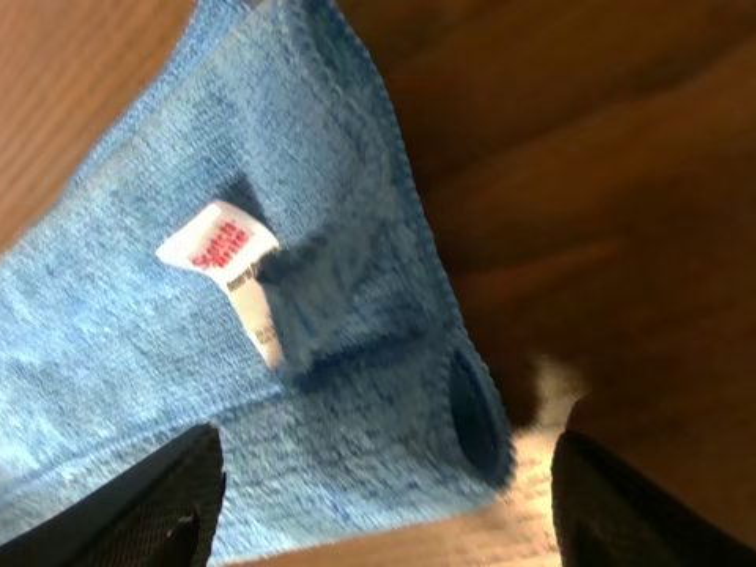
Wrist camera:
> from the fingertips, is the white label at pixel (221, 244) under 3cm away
No
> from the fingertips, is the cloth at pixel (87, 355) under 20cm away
Yes
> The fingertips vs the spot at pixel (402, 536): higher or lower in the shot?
Higher
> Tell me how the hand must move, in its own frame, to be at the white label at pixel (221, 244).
3.6cm left, 3.2cm up, 3.3cm forward
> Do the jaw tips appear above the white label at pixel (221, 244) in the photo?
No
